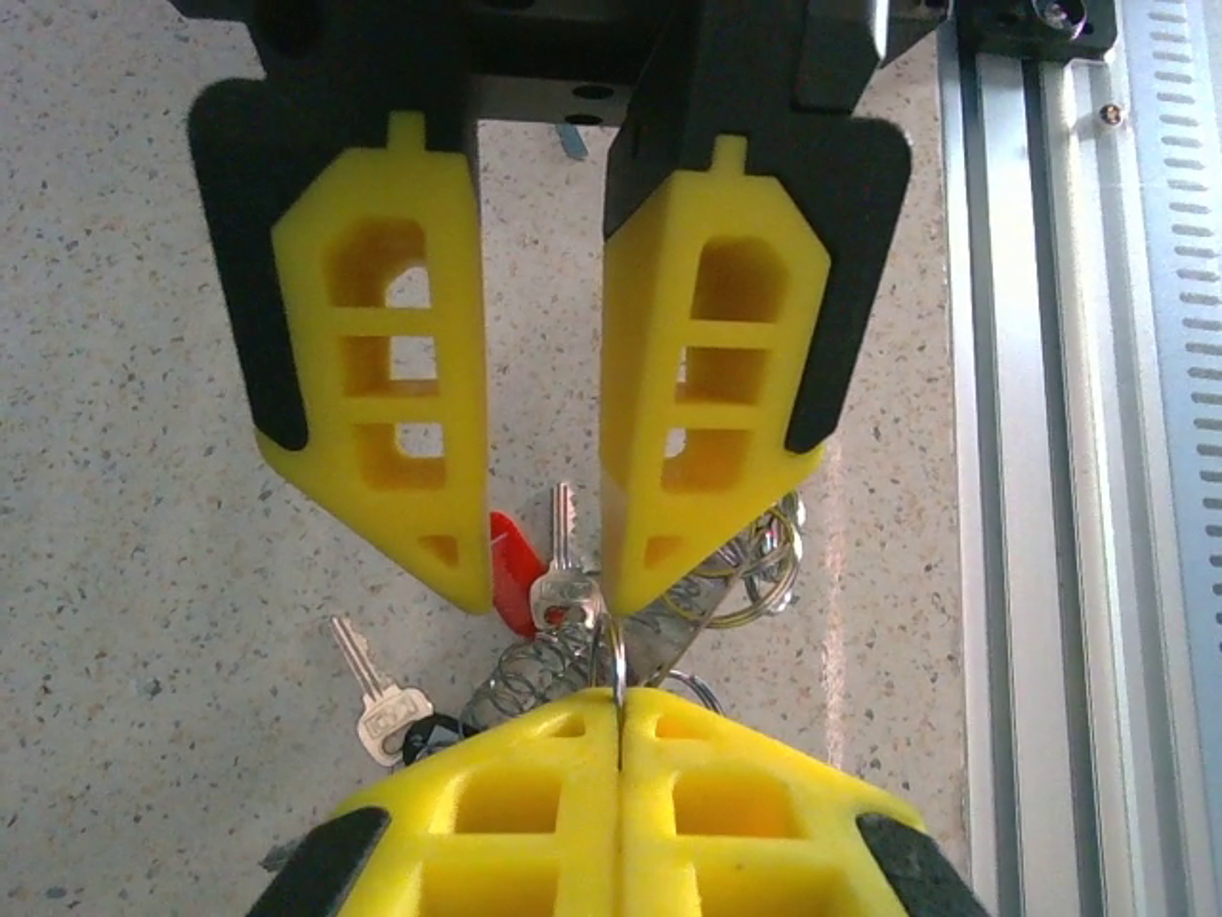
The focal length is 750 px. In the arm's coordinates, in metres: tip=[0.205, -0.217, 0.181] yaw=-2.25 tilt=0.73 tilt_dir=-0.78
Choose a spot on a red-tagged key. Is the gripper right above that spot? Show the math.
Red-tagged key: at (516, 562)
Going straight down, the gripper lands at: (580, 680)
Gap right in the image ≈ -0.022 m
Gap up in the image ≈ 0.039 m
Image right, in the arm's axes = (cos(yaw), sin(yaw)) = (cos(-2.25), sin(-2.25)) = (-0.628, -0.778)
Image up, in the arm's axes = (-sin(yaw), cos(yaw)) = (0.778, -0.628)
Move = gap right * image right + gap up * image up = -0.022 * (-0.628, -0.778) + 0.039 * (0.778, -0.628) = (0.044, -0.007) m
New position = tip + move = (0.205, -0.217) + (0.044, -0.007) = (0.249, -0.224) m
Distance to move = sqrt(0.044^2 + (-0.007)^2) = 0.045 m
Lined up (within 0.02 m)? 0.045 >= 0.02, so no
